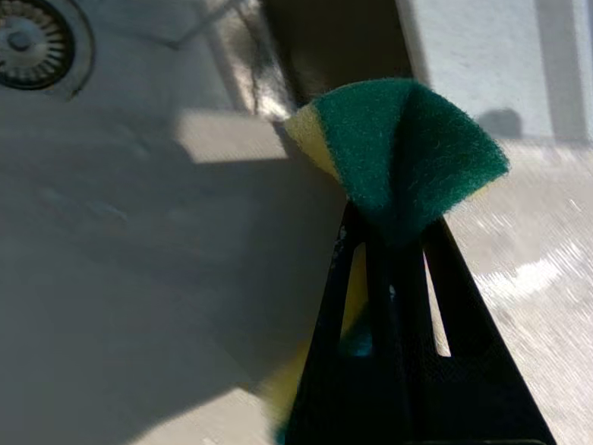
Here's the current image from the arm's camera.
[request] Give an estimate of the distance between pixel [172, 56] and pixel [11, 36]. (in centimetres) Digits only.
[reply] 14.1
[request] How far does pixel [45, 11] lie from the point of view of this shot (centimetres)? Digits only.
[reply] 47.6
[request] How far is pixel [45, 11] located from pixel [86, 4] (centimetres)? Digits only.
[reply] 3.7
